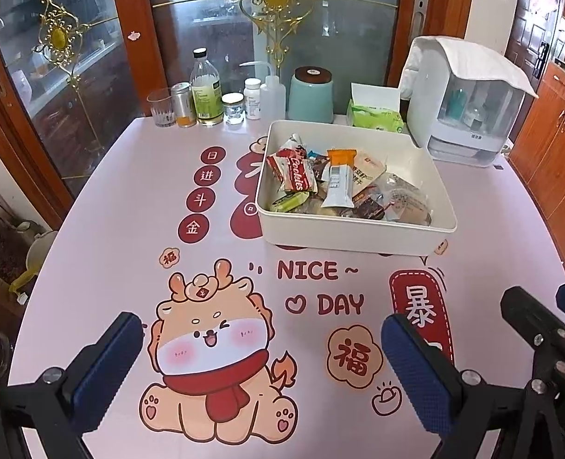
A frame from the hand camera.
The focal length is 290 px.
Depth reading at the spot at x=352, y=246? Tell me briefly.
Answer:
Estimated at 43.9 cm.
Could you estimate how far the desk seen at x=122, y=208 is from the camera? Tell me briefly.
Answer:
49.9 cm or so.
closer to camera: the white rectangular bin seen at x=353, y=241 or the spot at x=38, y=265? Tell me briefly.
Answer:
The white rectangular bin seen at x=353, y=241, I think.
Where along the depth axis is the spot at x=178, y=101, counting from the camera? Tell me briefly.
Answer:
Somewhere near 61.5 cm.
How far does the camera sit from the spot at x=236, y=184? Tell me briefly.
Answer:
54.0 cm.
